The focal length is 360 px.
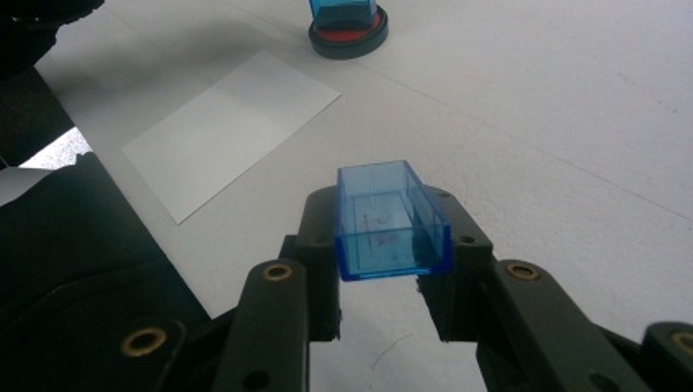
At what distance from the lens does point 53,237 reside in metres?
0.240

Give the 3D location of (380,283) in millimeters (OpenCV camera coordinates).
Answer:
(18, 46, 184)

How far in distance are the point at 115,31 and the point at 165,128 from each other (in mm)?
205

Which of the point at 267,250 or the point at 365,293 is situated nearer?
the point at 365,293

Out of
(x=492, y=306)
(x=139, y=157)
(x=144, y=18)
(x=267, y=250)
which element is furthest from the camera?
(x=144, y=18)

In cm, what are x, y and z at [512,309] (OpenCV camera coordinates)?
(2.9, 2.0, 6.1)

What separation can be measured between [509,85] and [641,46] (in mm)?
94

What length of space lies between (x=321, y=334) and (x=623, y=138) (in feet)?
0.717

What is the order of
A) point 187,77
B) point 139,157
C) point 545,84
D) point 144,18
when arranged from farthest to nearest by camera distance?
1. point 144,18
2. point 187,77
3. point 139,157
4. point 545,84

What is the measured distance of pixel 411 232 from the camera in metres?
0.078

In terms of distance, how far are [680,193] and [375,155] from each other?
16.3 centimetres

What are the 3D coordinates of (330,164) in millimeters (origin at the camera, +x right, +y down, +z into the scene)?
(-10, -21, 235)

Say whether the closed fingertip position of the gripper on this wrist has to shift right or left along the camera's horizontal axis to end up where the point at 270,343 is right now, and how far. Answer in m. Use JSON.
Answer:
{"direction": "left", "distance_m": 0.020}

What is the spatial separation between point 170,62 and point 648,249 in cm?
39.0

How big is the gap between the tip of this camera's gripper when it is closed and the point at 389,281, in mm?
82

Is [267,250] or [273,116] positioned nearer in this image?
[267,250]

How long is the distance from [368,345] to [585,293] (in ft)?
0.340

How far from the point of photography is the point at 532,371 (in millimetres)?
52

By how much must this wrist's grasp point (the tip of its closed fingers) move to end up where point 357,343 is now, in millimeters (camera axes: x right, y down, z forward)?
(-3, 65, 57)

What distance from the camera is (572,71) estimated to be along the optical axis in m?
0.241

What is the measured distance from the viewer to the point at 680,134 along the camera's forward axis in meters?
0.200

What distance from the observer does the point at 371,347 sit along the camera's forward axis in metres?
0.167

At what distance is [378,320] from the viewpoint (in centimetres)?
17.3

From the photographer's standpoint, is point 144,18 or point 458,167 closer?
point 458,167

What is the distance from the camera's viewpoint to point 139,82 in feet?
1.088

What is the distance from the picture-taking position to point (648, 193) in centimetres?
18.4

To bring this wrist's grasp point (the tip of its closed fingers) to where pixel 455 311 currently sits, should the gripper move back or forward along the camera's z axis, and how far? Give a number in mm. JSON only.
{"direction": "back", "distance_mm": 35}
